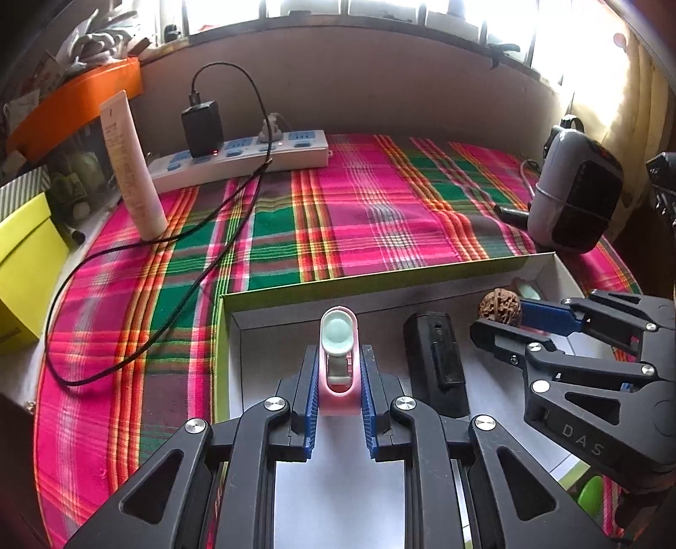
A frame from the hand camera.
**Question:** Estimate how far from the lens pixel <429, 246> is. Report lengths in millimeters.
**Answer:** 202mm.

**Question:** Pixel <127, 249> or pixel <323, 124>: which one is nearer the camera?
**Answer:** Pixel <127, 249>.

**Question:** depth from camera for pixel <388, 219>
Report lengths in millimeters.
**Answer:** 216mm.

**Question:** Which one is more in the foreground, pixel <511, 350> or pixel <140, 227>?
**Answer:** Pixel <511, 350>.

